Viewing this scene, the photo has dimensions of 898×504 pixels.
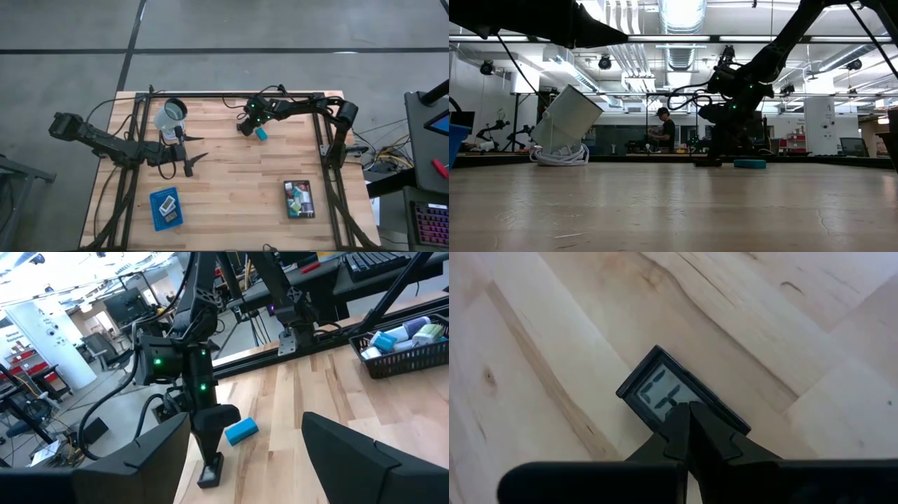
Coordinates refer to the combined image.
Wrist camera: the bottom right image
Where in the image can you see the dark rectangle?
[675,400]

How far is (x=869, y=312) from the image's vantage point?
4.16 inches

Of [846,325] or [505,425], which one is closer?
[846,325]

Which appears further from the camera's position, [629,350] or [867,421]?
[629,350]

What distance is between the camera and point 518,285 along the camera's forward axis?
0.175 metres

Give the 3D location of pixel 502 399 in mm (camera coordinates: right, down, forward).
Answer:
(-126, 18, 167)

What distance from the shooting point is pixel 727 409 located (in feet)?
0.363

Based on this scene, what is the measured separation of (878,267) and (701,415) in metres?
0.110

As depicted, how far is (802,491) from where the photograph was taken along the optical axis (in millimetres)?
36

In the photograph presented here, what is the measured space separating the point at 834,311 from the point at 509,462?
0.721 feet

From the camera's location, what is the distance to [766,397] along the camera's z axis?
0.376 ft

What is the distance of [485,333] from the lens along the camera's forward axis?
0.180 m

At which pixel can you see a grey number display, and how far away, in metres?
(659, 392), 0.121 metres

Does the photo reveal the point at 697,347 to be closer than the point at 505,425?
Yes

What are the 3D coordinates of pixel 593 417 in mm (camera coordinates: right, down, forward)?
(-50, 25, 142)

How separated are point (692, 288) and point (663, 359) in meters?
0.047

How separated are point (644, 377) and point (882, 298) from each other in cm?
12.1

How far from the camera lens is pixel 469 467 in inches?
6.61

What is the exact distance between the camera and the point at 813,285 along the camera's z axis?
0.114 metres
